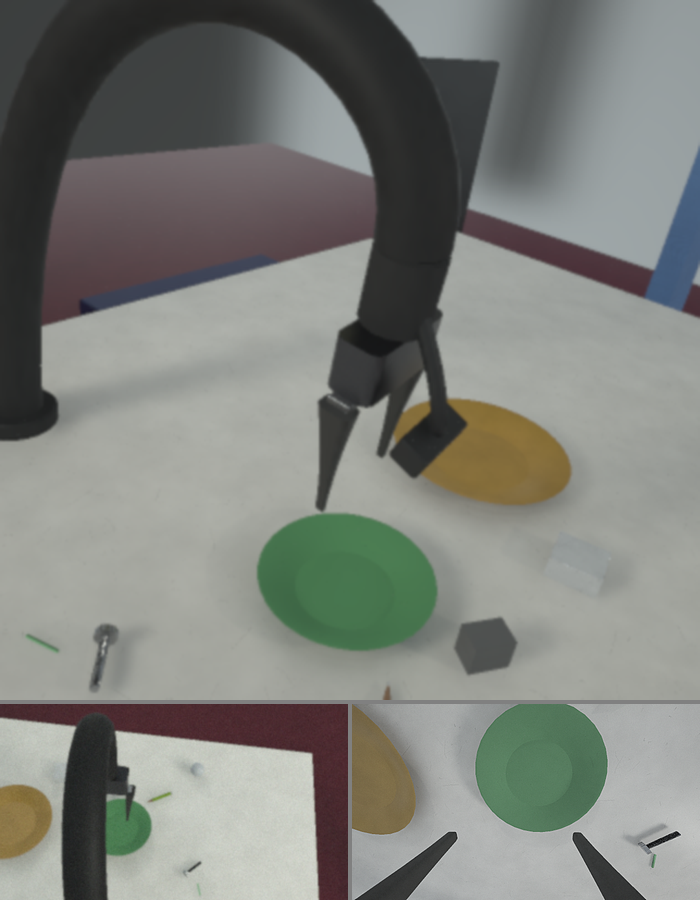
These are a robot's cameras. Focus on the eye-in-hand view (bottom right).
sideways alignment to the bolt - right 21.6 cm
L/R of the driver bit w.r.t. gripper - right
the driver bit camera range - 22.7 cm
fingers to the bolt forward along the approach axis - 8.9 cm
Cam-frame gripper up/down to face the driver bit - down
